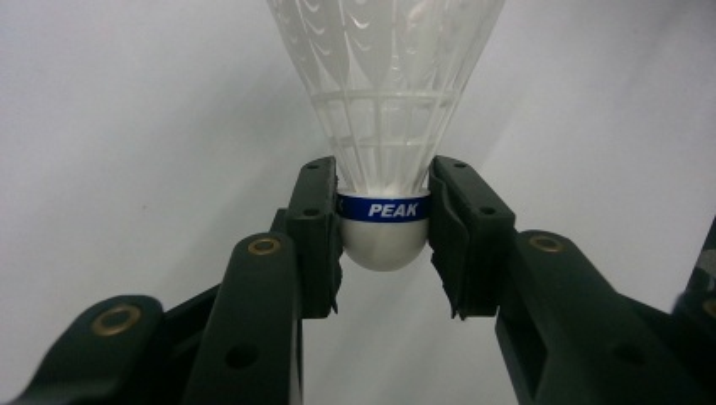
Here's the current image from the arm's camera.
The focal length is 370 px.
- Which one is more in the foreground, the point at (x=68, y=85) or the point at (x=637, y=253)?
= point at (x=68, y=85)
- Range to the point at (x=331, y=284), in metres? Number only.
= 0.083
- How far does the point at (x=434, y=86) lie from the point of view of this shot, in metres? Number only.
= 0.073
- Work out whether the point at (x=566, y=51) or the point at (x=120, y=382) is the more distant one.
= point at (x=566, y=51)
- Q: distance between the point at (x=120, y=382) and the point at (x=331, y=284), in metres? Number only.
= 0.043
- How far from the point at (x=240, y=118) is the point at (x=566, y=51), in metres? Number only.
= 0.168
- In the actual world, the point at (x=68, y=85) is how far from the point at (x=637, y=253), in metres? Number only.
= 0.270
